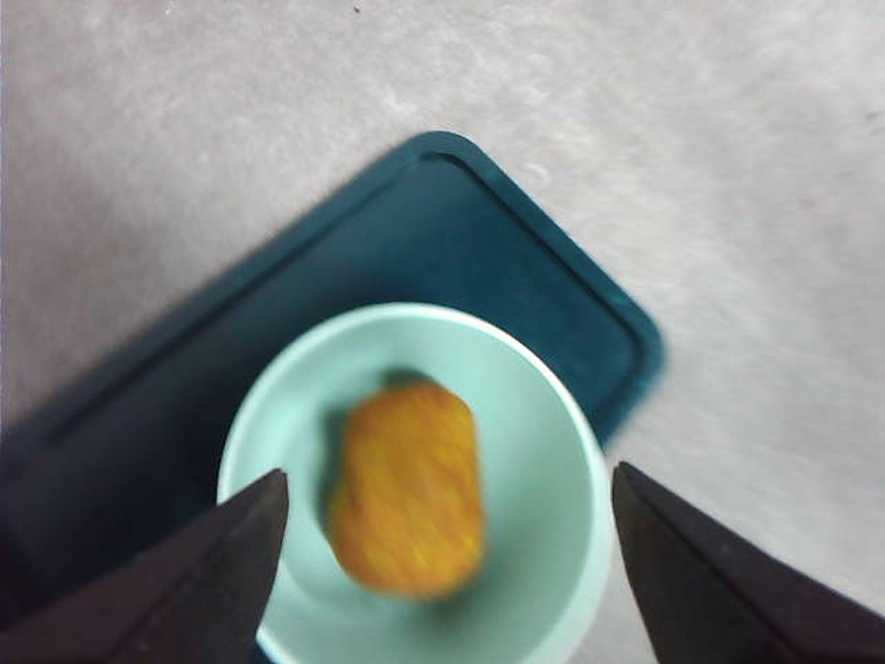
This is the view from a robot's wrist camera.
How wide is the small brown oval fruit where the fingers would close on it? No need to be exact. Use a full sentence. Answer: The real width of the small brown oval fruit is roughly 0.05 meters.
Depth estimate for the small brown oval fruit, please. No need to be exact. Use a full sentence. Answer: Measured from the camera, the small brown oval fruit is 0.20 meters away.
